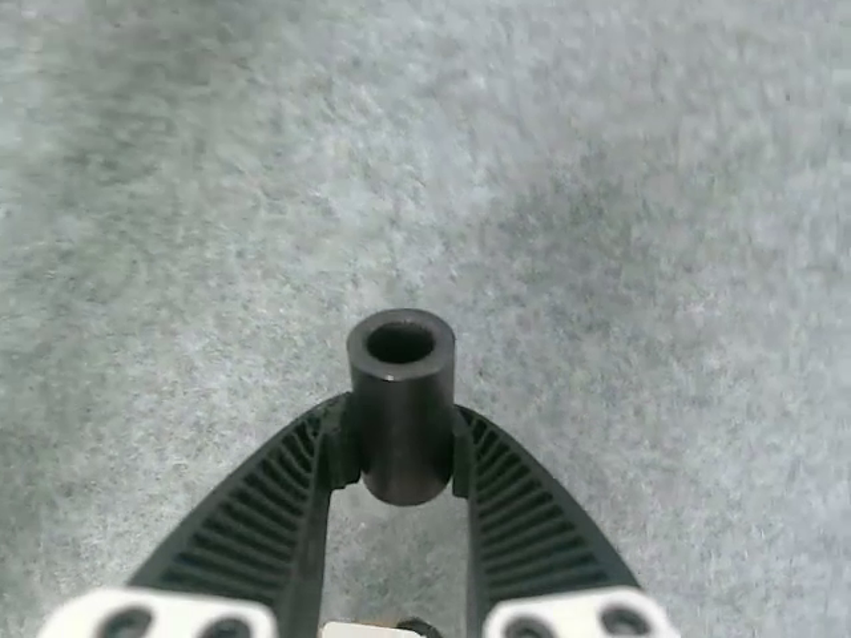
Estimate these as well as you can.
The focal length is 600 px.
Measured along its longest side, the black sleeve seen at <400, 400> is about 1.7 inches.
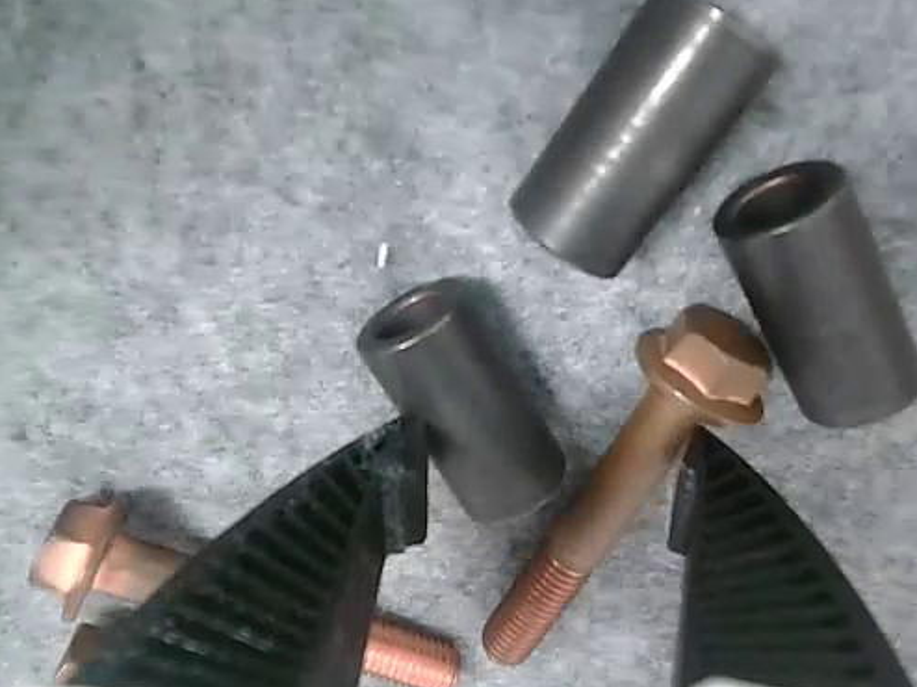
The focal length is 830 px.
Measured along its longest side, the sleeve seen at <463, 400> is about 1.5 inches.
